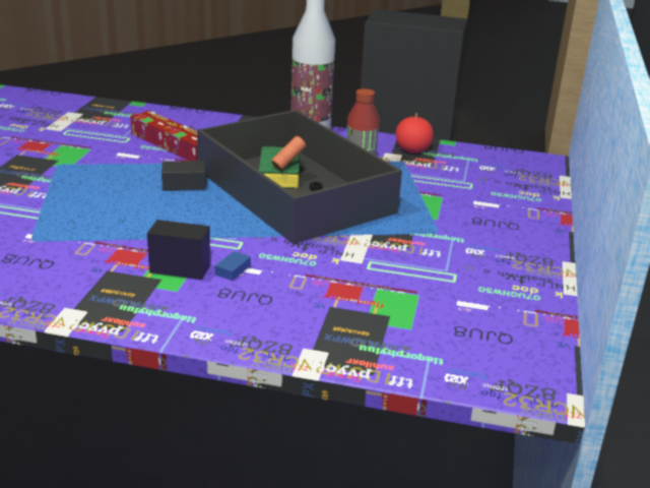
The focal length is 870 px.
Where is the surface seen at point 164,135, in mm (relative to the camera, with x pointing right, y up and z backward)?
(-287, 193, -1553)

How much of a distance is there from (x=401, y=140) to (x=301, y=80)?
8.35 inches

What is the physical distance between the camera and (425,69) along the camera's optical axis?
2.79 metres

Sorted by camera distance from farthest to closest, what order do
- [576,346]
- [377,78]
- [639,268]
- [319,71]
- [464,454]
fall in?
[377,78] > [464,454] > [319,71] > [576,346] > [639,268]

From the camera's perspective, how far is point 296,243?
1.29m

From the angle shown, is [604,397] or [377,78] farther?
[377,78]

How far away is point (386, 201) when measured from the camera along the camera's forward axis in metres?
1.36

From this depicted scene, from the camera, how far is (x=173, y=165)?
4.688 ft

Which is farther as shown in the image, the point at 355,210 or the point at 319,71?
the point at 319,71

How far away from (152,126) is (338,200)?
1.470 ft

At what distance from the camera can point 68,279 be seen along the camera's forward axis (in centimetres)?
117.6

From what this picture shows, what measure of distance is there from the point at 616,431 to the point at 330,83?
1.02m

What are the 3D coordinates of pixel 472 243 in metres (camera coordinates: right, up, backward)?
(0.223, 0.001, -1.315)

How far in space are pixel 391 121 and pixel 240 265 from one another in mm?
1794

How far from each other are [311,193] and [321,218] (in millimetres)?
48

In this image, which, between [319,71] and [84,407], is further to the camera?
[84,407]

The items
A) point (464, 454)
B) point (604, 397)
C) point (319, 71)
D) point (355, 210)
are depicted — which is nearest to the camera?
point (604, 397)

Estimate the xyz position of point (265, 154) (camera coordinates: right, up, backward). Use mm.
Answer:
(-102, 154, -1488)

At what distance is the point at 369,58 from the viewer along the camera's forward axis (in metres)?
2.82

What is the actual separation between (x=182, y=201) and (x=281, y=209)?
0.638 ft

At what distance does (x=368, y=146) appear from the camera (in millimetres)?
1472

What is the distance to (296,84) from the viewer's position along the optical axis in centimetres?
158.8

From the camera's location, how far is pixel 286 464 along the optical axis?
1.81 meters
